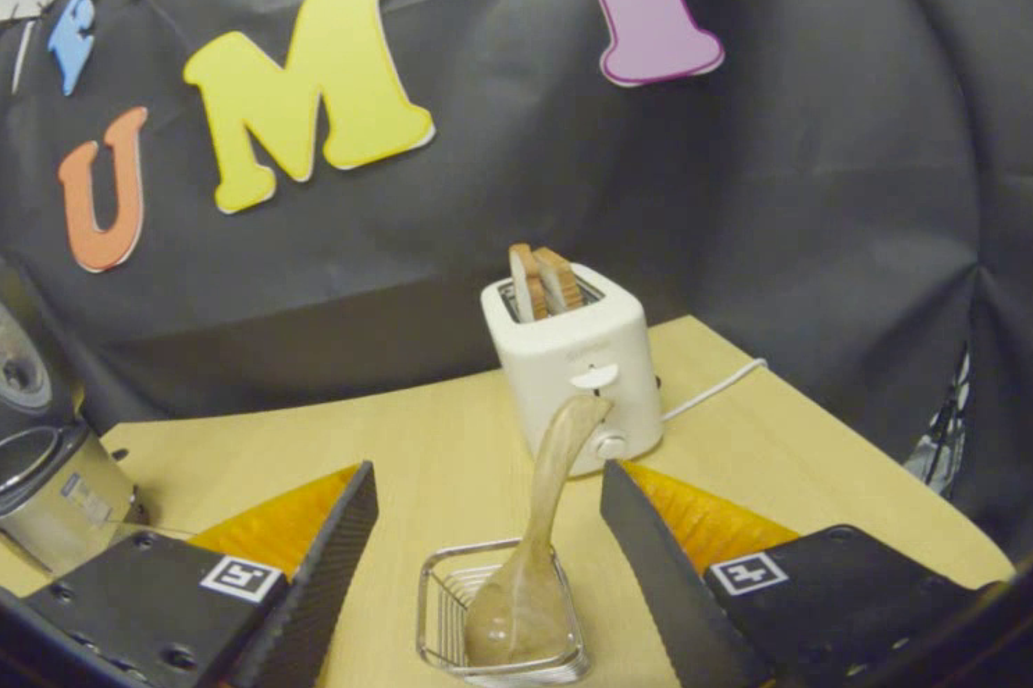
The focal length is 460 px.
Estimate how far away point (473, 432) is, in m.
0.50
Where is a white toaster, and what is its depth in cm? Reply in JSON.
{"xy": [576, 350], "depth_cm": 33.9}
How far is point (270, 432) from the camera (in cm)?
60.3
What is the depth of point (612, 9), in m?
0.41
